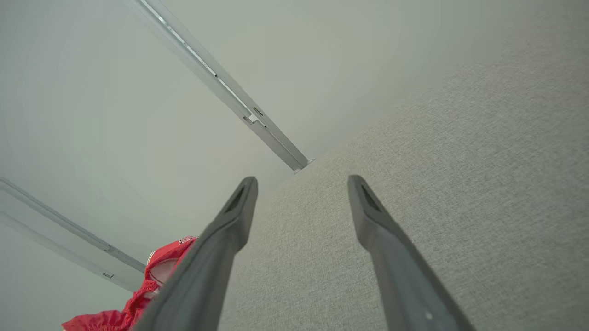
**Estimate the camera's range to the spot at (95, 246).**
around 1050 mm

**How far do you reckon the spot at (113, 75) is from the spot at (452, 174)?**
around 915 mm

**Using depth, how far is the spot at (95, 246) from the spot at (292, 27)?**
around 1294 mm

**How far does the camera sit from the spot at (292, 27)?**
around 614 mm

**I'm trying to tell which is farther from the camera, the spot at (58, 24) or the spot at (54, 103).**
the spot at (54, 103)

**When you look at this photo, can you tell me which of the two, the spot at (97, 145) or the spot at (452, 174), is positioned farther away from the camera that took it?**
the spot at (97, 145)

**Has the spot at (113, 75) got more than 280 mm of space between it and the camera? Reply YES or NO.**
YES

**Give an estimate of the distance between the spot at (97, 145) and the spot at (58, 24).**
around 398 mm

